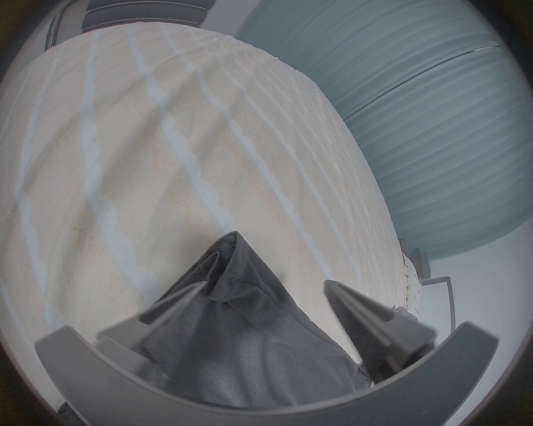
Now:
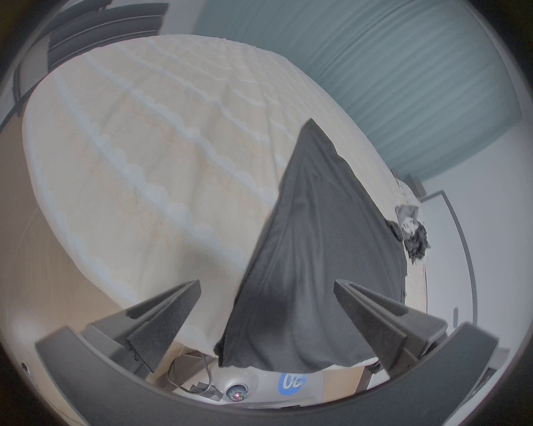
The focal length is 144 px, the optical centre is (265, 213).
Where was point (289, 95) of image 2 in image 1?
[267, 130]
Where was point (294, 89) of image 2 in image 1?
[292, 121]
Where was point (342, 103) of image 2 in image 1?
[368, 154]
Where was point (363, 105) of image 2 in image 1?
[391, 162]
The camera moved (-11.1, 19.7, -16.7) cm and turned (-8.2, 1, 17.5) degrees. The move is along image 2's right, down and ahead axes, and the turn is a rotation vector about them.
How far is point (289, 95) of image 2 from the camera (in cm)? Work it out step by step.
In image 1: (267, 130)
Lens distortion: too large to triangulate
Estimated depth: about 34.1 cm
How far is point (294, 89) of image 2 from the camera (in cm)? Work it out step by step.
In image 1: (292, 121)
Lens distortion: too large to triangulate
Estimated depth: about 39.8 cm
